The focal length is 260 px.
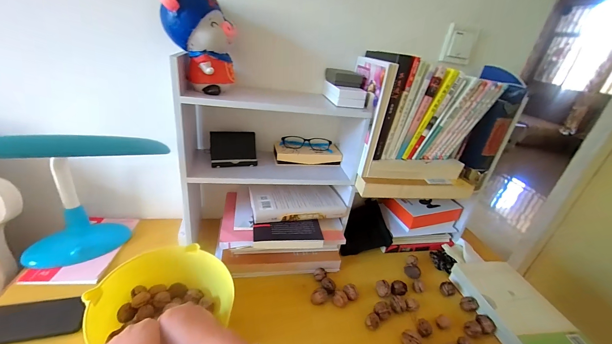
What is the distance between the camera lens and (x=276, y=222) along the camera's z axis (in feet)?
1.937

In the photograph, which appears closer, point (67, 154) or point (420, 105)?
point (67, 154)

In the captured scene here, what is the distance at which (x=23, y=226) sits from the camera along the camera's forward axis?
0.566 meters

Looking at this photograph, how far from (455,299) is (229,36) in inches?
30.08

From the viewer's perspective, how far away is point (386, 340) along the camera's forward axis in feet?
1.674

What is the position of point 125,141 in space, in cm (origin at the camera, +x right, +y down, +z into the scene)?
(-32.5, -5.6, 47.4)

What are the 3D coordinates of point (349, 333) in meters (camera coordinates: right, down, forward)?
(0.086, 0.318, 0.518)

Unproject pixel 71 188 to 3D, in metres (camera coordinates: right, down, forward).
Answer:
(-0.524, 0.038, 0.588)

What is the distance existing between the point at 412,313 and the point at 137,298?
0.555 metres

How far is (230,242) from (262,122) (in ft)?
1.070

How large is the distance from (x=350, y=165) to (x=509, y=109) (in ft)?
1.206

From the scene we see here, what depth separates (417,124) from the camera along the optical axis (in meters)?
0.583

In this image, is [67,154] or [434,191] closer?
[67,154]

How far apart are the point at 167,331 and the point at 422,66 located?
612 mm

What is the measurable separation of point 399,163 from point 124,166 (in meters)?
0.689

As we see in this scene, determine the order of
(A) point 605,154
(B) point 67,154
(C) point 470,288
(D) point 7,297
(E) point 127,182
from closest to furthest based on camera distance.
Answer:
(B) point 67,154
(D) point 7,297
(C) point 470,288
(E) point 127,182
(A) point 605,154

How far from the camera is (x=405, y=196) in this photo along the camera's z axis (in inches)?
23.99

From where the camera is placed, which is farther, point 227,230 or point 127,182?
point 127,182

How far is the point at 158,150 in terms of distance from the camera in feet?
1.681

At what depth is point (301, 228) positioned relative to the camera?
59.4 centimetres

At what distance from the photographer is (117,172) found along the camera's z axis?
673mm

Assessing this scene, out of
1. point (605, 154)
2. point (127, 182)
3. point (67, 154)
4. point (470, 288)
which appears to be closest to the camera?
point (67, 154)

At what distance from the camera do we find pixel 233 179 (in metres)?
0.605
